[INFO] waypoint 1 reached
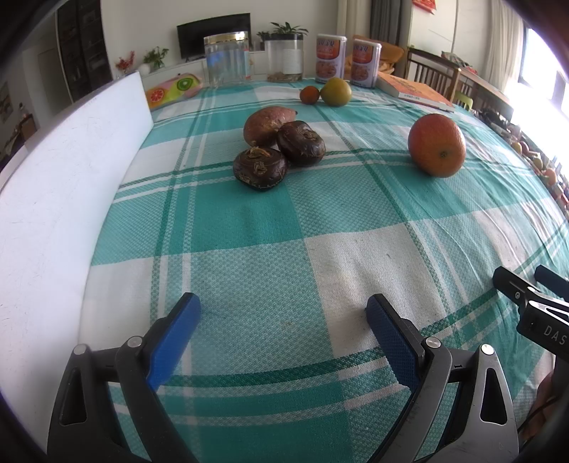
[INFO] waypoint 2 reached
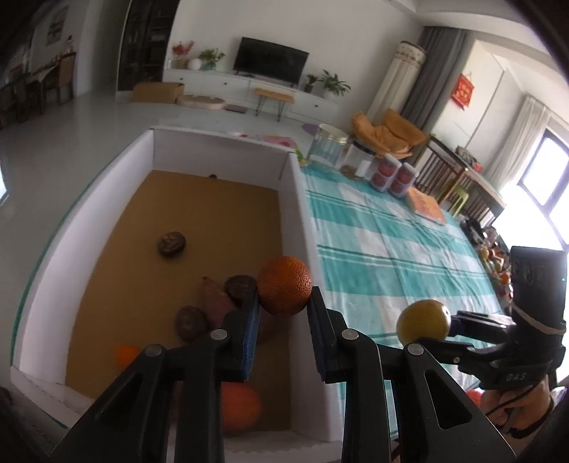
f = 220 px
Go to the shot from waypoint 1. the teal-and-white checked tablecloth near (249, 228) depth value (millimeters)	146
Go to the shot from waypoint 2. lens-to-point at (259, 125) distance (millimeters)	2095
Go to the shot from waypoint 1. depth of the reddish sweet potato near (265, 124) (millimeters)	181
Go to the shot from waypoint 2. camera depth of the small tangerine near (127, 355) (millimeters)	164
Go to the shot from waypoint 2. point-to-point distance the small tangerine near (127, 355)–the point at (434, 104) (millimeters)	3059
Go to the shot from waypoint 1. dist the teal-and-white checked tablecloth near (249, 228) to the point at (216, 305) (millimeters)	56
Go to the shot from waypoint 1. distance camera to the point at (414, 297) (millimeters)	112
